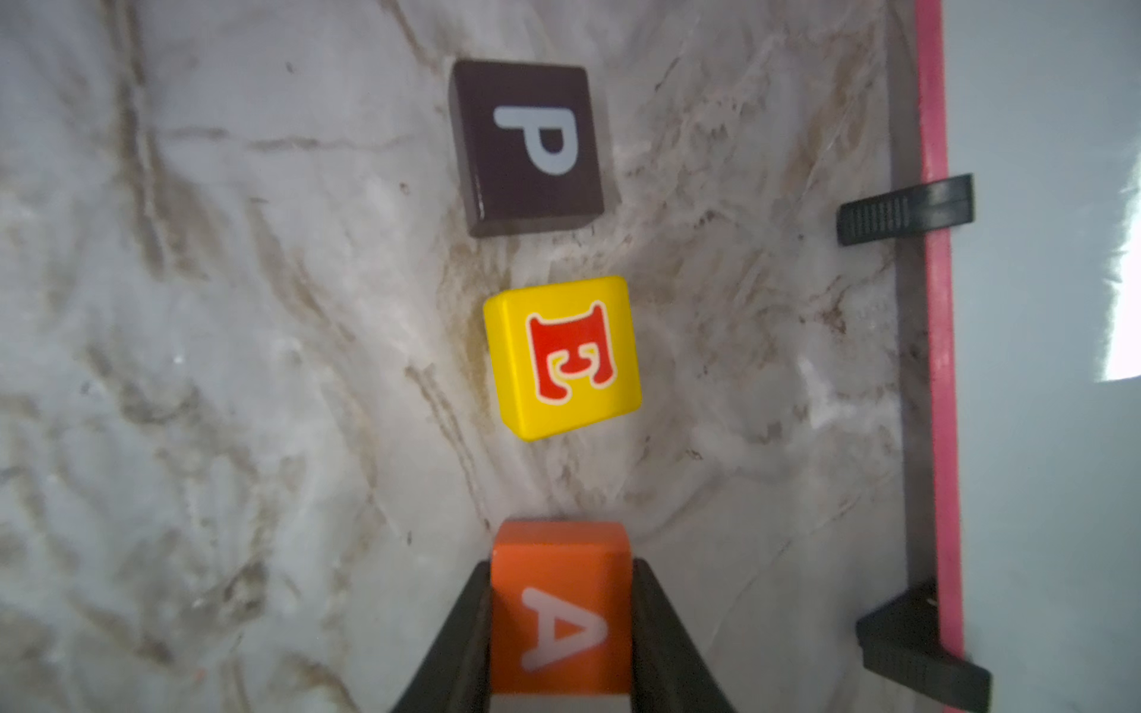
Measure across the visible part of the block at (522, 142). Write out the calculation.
True span: about 3.1 cm
Edge pixels: (457, 151), (595, 134)
Span in the image = sqrt((595 - 457)^2 + (151 - 134)^2) = 139 px
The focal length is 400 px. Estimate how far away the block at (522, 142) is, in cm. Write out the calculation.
Distance from the camera = focal length * true span / span in the image = 400 * 3.1 / 139 = 8.9 cm
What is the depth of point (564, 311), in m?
0.084
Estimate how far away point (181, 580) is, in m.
0.078
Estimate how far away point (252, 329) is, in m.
0.082
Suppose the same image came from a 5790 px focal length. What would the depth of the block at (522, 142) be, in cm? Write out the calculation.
Distance from the camera = focal length * true span / span in the image = 5790 * 3.1 / 139 = 129.1 cm
